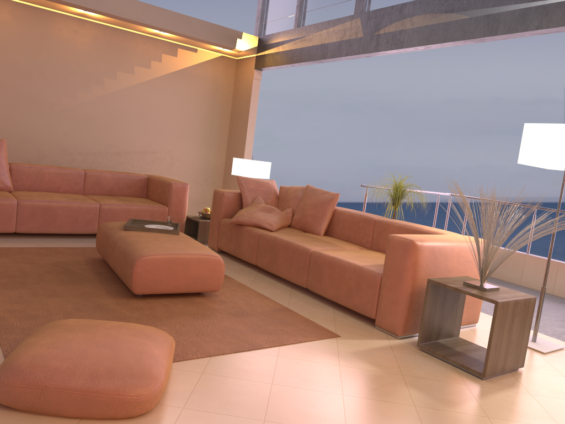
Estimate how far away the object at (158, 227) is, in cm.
411.6
